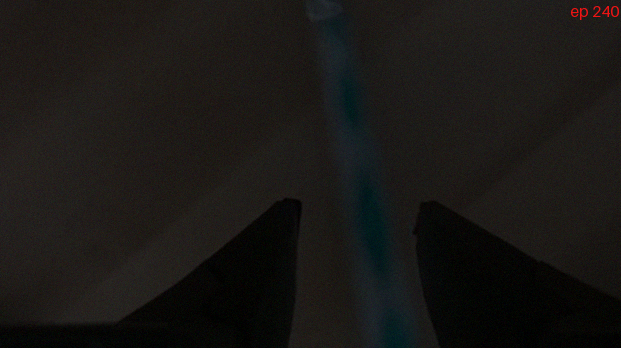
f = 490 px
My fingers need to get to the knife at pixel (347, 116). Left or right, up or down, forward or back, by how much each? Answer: left by 0.4 cm, up by 1.7 cm, forward by 2.8 cm
